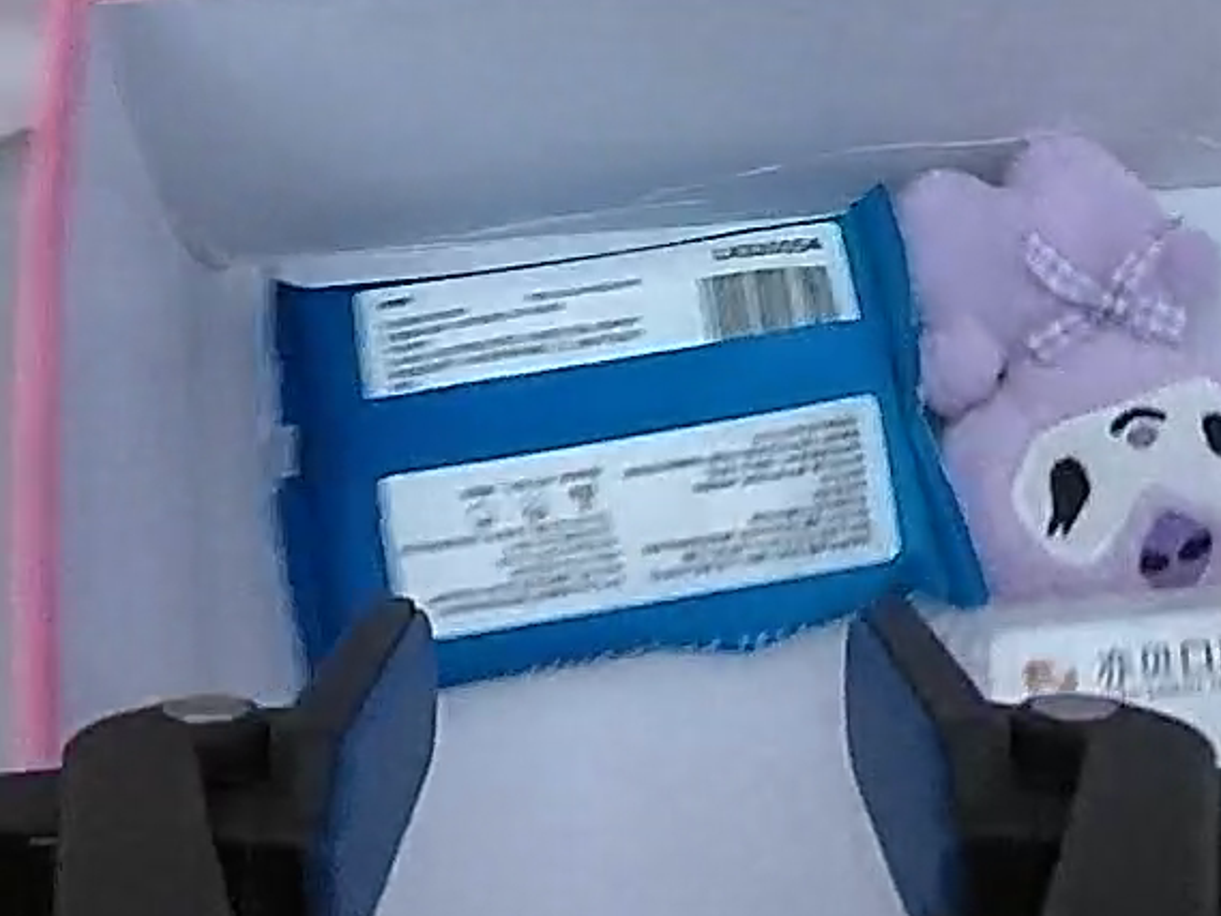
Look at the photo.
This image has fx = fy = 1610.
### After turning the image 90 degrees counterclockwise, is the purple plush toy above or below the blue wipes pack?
above

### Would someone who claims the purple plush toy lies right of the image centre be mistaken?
no

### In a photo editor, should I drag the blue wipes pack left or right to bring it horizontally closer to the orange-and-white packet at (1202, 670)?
right

